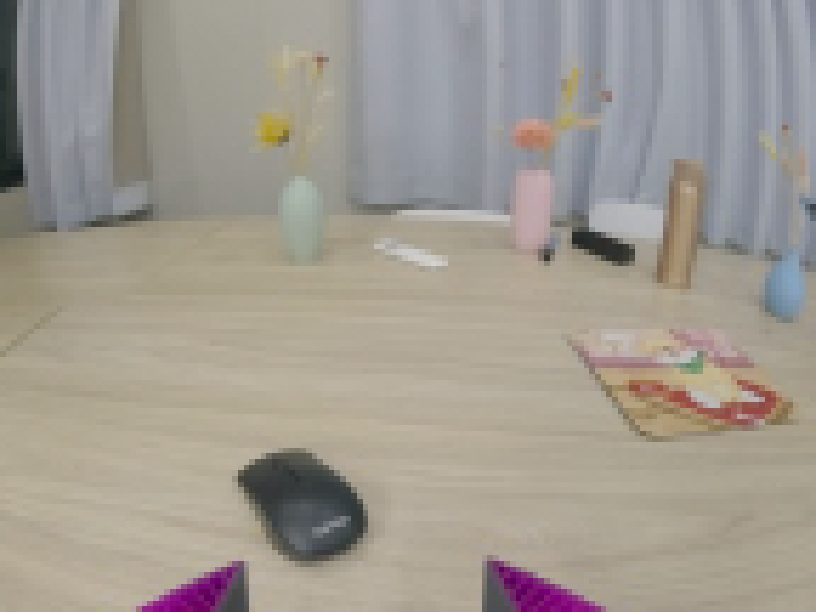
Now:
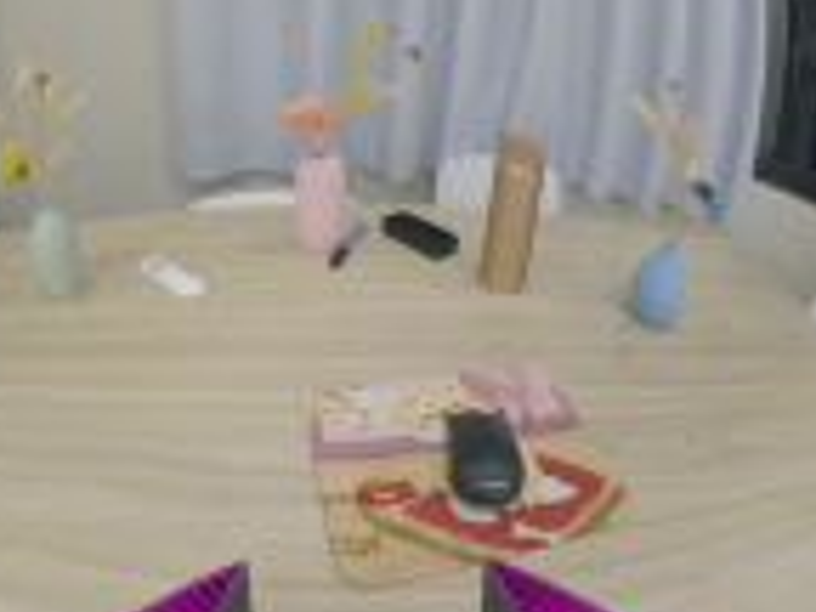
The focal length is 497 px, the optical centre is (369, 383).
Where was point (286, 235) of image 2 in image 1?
[495, 238]
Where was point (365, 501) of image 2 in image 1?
[636, 391]
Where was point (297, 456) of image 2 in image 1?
[573, 364]
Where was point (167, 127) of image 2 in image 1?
[346, 153]
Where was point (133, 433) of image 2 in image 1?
[426, 343]
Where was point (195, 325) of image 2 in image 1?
[448, 285]
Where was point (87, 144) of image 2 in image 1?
[265, 160]
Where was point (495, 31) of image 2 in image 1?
[631, 89]
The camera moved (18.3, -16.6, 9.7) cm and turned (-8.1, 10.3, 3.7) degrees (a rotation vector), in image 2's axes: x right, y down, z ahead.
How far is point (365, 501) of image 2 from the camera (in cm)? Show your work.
In image 1: (636, 391)
Lens distortion: too large to triangulate
Depth ≈ 38.3 cm
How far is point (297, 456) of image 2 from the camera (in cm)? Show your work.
In image 1: (573, 364)
Lens distortion: too large to triangulate
Depth ≈ 42.0 cm
